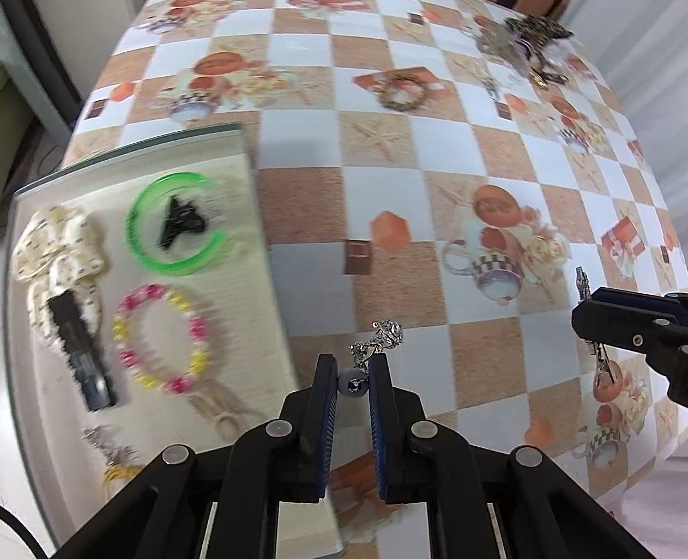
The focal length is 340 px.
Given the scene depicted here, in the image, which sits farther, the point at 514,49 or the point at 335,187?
the point at 514,49

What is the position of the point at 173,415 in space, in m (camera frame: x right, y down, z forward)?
(-0.109, 0.087, 0.182)

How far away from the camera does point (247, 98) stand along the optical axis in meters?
0.263

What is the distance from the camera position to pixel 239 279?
21.7 centimetres

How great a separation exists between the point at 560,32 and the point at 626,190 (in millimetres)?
272

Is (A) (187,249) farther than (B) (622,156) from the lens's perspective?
No

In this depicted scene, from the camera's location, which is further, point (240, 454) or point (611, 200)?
point (611, 200)

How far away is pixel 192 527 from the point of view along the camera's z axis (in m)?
0.053

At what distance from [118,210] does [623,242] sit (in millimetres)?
508

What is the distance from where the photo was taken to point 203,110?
0.254 meters

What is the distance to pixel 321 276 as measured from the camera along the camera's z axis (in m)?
0.229

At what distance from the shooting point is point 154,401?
182 millimetres

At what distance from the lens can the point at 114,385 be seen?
0.587 feet

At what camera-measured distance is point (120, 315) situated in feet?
0.619

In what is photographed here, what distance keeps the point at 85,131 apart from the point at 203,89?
0.128 meters

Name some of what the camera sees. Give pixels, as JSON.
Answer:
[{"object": "sparkly earring", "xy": [375, 347]}, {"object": "tray", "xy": [258, 244]}]

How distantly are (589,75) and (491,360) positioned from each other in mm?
564

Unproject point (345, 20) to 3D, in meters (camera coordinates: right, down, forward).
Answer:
(0.000, -0.309, 0.316)
